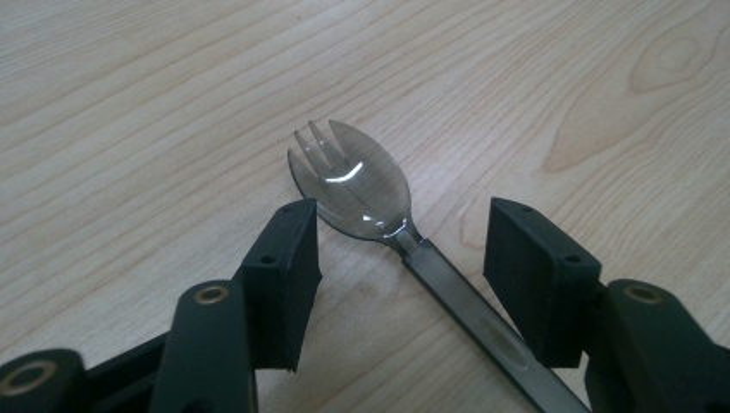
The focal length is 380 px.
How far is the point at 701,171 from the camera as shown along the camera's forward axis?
0.474ft

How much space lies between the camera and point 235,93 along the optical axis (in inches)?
5.75

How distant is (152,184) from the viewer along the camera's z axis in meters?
0.131

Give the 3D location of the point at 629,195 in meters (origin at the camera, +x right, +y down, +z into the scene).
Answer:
(0.099, -0.004, 0.139)

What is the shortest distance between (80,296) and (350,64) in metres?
0.126

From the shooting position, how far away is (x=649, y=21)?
17.2 centimetres

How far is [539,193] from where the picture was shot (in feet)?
0.453

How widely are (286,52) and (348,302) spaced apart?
0.104 m

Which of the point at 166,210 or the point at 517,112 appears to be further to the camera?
the point at 517,112

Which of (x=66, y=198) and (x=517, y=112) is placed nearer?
(x=66, y=198)

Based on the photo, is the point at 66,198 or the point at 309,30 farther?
the point at 309,30

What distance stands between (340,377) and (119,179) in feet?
0.334

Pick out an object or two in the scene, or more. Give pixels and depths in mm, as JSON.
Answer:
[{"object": "smoky translucent plastic spork", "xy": [362, 183], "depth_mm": 130}]

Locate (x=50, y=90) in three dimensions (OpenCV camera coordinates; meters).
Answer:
(-0.120, -0.045, 0.142)

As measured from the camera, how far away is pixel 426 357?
0.380ft

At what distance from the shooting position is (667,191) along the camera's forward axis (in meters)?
0.140

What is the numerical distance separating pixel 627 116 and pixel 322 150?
0.125m

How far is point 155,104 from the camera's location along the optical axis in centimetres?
14.3
